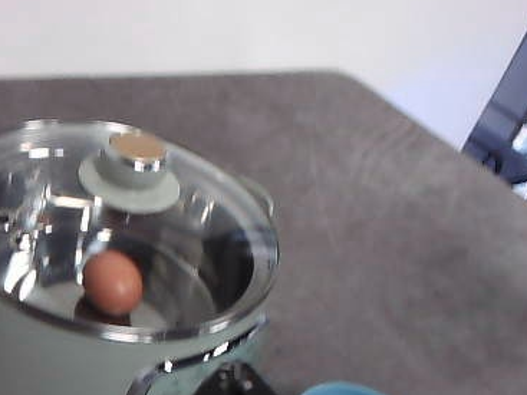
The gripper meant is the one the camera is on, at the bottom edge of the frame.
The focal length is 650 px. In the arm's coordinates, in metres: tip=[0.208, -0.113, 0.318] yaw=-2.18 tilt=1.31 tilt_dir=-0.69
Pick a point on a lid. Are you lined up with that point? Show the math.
Lid: at (40, 196)
Going straight down, the gripper lands: below the image
Error right in the image ~ -0.104 m
Error up in the image ~ 0.355 m
Image right, in the arm's axes = (cos(yaw), sin(yaw)) = (cos(-2.18), sin(-2.18)) = (-0.572, -0.820)
Image up, in the arm's axes = (-sin(yaw), cos(yaw)) = (0.820, -0.572)
Move = error right * image right + error up * image up = -0.104 * (-0.572, -0.820) + 0.355 * (0.820, -0.572) = (0.351, -0.118) m
Target = tip + move = (0.208, -0.113) + (0.351, -0.118) = (0.559, -0.231) m
Length of the move = sqrt(0.351**2 + (-0.118)**2) = 0.370 m
Lined up (within 0.02 m)? 0.370 >= 0.02, so no
